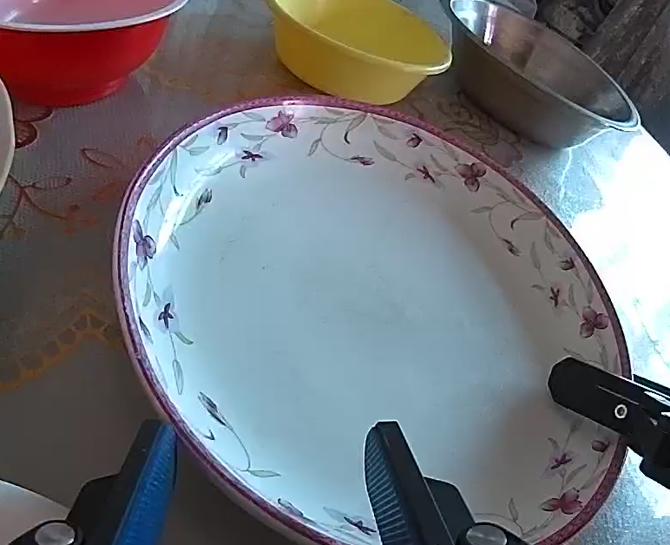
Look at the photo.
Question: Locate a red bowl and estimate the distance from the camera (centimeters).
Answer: (71, 30), 17 cm

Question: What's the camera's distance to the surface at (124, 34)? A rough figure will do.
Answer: The camera is 19 cm from the surface at (124, 34).

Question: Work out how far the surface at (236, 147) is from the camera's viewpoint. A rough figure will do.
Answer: Roughly 20 cm from the viewpoint.

